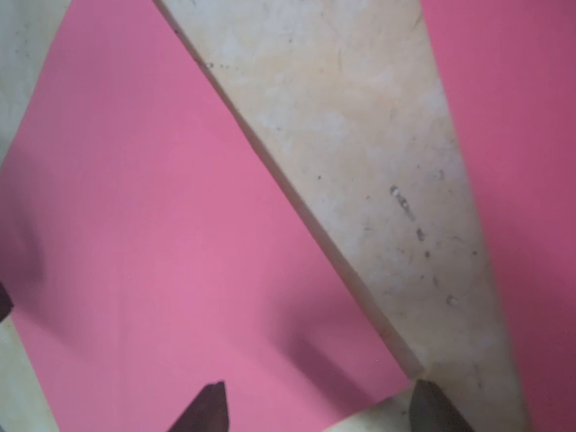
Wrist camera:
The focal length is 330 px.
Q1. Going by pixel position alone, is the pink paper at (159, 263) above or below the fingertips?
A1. above

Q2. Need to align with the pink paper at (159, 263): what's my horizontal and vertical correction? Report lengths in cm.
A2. left: 6.6; up: 0.8

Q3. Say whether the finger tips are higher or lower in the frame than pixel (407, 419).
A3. higher

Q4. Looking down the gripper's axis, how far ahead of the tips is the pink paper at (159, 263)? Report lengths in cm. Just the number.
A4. 4.5

